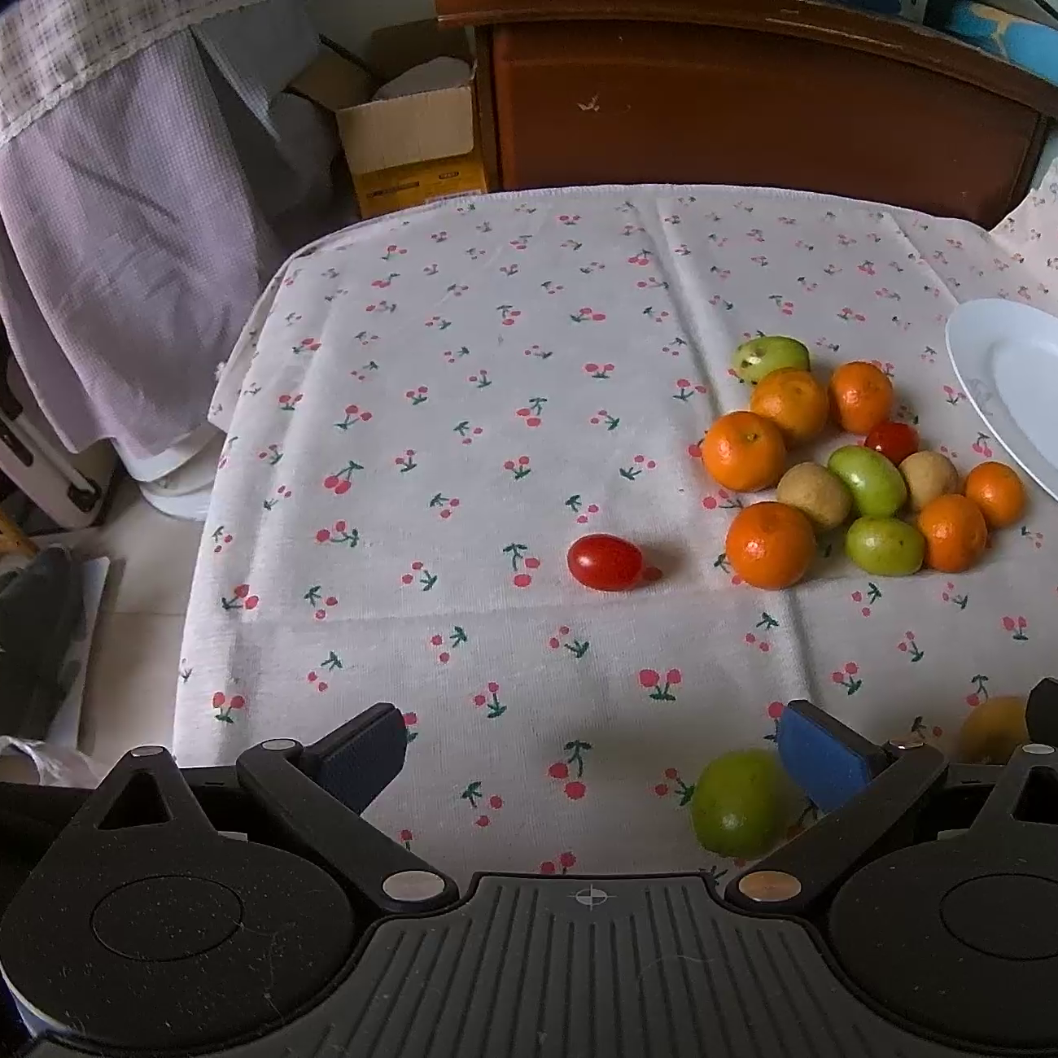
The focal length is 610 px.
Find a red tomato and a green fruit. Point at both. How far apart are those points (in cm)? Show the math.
Red tomato: at (603, 563), depth ≈ 20.6 cm
Green fruit: at (870, 475), depth ≈ 21.8 cm
Gap in the image plane ≈ 11.0 cm
Depth gap = 21.8 − 20.6 = 1.2 cm
Total distance = √(gap in the image plane² + depth gap²) = √(11.0² + 1.2²) = 11.1 cm
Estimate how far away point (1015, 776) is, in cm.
7.5
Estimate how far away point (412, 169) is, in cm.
46.5
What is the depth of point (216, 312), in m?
0.45
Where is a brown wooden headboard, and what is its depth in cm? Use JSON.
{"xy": [780, 93], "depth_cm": 31.5}
